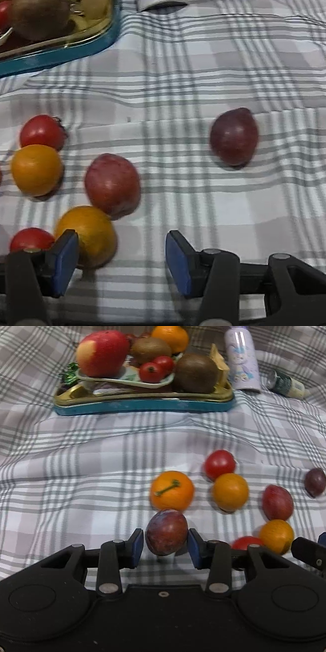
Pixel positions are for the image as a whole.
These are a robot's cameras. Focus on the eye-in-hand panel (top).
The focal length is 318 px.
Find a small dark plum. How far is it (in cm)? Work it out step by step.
Location: (234, 136)
Edge pixels: (227, 111), (241, 167)
Size in pixels = sqrt((241 - 227)^2 + (167 - 111)^2) = 58 px
True size ≈ 4.3 cm
Depth = focal length * true size / size in pixels = 318 * 4.3 / 58 = 23.6 cm
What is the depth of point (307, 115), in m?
0.229
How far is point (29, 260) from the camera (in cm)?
8.8
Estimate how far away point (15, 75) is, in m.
0.347
